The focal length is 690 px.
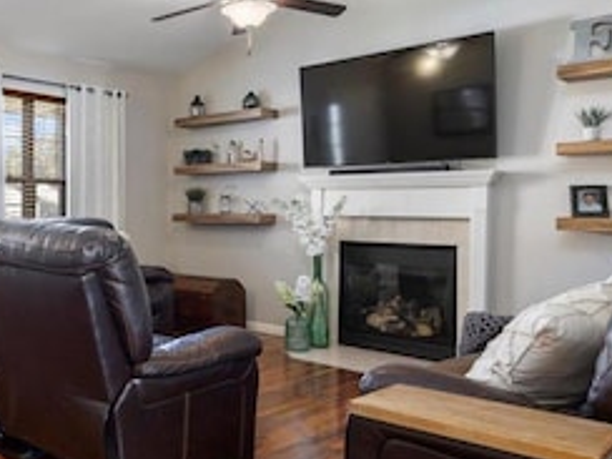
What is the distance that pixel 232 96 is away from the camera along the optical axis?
6568 mm

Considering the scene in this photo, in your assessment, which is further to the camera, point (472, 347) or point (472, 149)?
point (472, 149)

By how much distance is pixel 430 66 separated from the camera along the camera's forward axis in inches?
205

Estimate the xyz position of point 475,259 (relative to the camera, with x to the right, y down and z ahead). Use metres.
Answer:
(1.07, 0.20, 5.17)

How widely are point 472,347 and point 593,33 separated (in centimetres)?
215

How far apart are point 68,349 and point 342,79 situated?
12.2 ft

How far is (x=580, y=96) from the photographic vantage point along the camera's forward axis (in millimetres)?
4950

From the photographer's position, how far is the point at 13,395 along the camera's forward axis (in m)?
2.72

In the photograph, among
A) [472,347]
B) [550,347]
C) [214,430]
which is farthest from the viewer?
[472,347]

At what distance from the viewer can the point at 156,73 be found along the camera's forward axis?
6.79m

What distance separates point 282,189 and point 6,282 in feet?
12.9

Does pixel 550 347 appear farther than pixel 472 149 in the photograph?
No

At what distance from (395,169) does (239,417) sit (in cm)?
306

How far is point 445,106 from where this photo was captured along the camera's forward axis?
17.0 ft

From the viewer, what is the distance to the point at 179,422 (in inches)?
102

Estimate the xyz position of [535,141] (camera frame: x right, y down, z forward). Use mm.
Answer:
(1427, -591, 5088)

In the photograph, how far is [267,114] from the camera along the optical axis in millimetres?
6181

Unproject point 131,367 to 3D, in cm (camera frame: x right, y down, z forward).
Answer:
(-64, 50, 244)

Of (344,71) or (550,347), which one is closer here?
(550,347)

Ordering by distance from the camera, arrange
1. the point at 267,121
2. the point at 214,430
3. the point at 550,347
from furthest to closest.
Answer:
the point at 267,121
the point at 214,430
the point at 550,347

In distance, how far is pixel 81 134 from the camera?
601 cm

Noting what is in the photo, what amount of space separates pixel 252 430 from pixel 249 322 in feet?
11.5

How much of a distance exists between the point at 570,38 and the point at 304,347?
2754 millimetres
